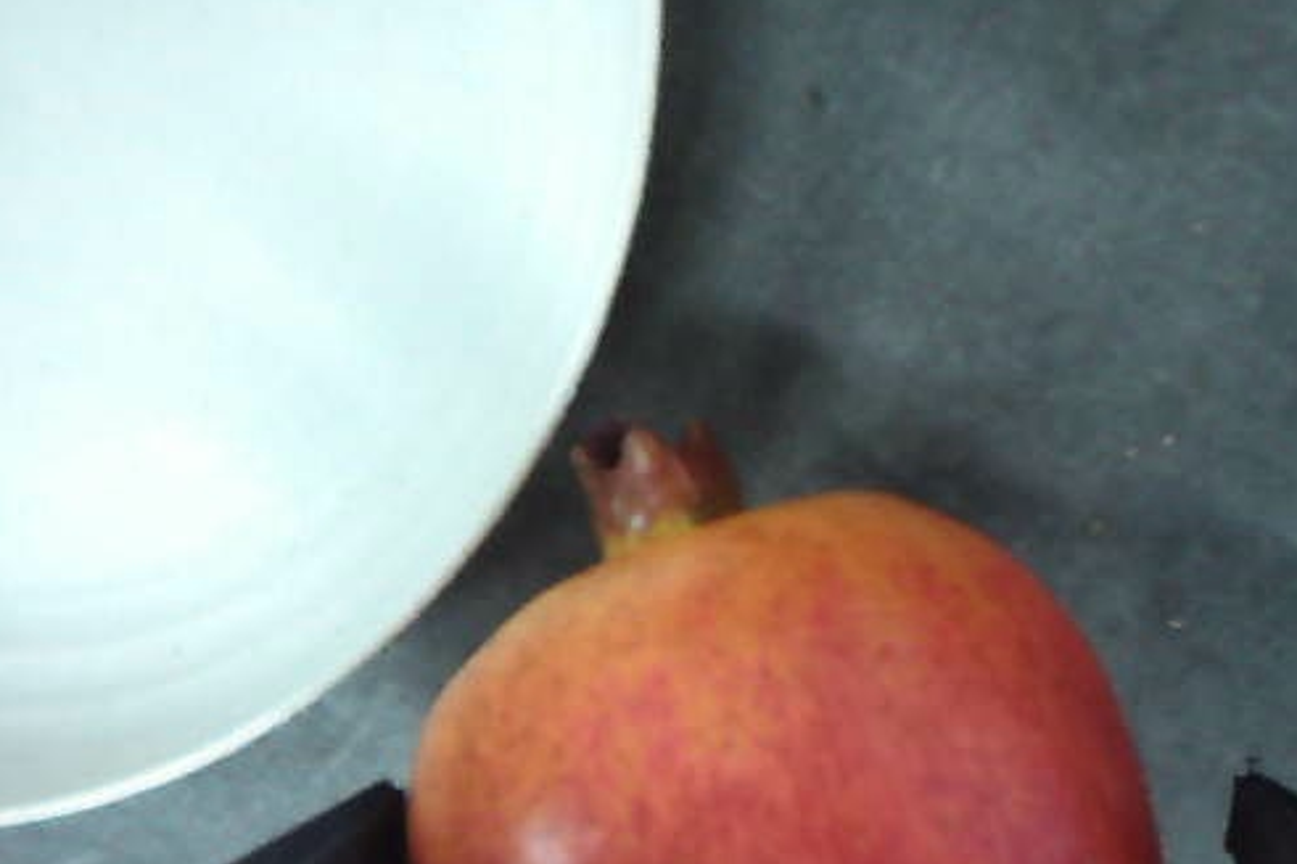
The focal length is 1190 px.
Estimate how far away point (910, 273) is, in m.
0.157
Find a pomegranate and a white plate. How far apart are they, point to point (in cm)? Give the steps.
Pomegranate: pixel (785, 854), depth ≈ 9.2 cm
White plate: pixel (305, 165), depth ≈ 15.9 cm
Offset across the image ≈ 9.9 cm
Depth offset = 15.9 - 9.2 = 6.7 cm
Distance = √(offset across the image² + depth offset²) = √(9.9² + 6.7²) = 12.0 cm
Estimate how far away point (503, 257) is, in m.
0.149
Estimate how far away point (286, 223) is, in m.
0.160
